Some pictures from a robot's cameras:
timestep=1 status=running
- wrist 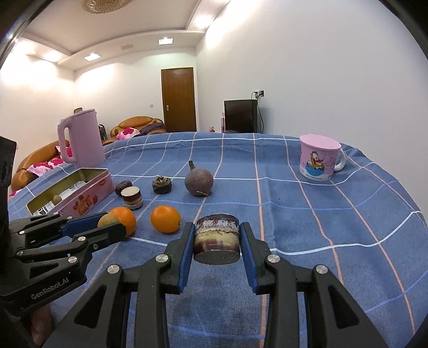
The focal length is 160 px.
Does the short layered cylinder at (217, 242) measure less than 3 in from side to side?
yes
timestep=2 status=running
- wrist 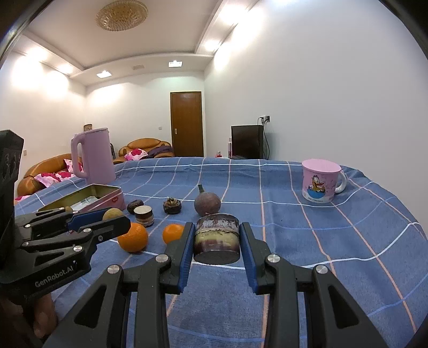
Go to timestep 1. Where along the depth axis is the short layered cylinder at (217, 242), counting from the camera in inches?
3.9 in
